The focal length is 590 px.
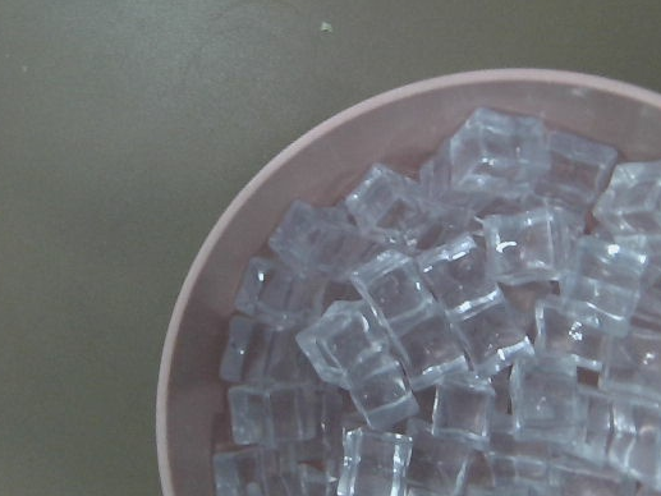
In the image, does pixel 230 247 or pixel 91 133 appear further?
pixel 91 133

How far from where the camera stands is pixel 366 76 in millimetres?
269

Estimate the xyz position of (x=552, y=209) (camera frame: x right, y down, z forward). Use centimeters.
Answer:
(7.3, -1.3, 19.4)

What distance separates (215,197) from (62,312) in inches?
3.79

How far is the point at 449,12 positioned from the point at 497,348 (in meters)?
0.152

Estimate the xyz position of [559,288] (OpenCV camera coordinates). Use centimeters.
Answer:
(7.9, 1.4, 20.4)

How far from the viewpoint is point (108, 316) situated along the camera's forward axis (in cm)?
28.8

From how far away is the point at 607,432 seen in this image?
19.9 cm

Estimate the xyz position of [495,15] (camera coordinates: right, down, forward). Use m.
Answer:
(0.073, -0.103, 0.259)

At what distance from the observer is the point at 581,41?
253mm

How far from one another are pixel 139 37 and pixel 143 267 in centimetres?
11.4

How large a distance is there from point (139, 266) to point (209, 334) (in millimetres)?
111

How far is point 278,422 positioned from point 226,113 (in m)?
0.149

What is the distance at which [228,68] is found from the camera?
0.923ft

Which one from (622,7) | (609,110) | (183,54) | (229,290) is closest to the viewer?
(609,110)

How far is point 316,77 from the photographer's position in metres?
0.273

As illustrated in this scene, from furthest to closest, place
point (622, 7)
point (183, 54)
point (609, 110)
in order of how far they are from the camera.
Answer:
point (183, 54), point (622, 7), point (609, 110)

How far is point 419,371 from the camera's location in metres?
0.212

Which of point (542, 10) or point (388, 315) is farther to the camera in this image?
point (542, 10)

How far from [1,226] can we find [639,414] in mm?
295

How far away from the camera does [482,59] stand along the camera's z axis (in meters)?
0.260

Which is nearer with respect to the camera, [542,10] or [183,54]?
[542,10]

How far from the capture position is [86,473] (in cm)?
28.7
